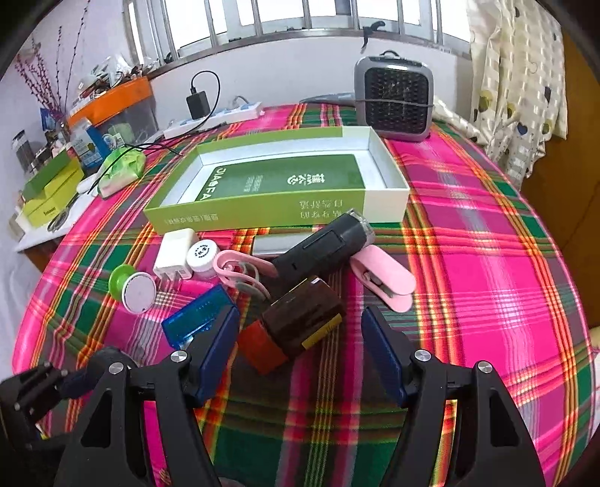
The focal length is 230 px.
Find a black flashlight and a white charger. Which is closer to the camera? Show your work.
Black flashlight: at (323, 247), depth ~ 14.2 cm
White charger: at (174, 253), depth ~ 16.4 cm
Compare the depths: 14.2 < 16.4
Closer: black flashlight
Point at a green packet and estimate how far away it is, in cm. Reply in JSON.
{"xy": [122, 167], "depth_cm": 29.9}
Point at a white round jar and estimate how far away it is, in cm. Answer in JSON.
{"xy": [203, 257], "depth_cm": 16.0}
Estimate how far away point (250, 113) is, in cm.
42.8
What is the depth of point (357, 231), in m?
0.14
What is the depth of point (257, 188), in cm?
23.8
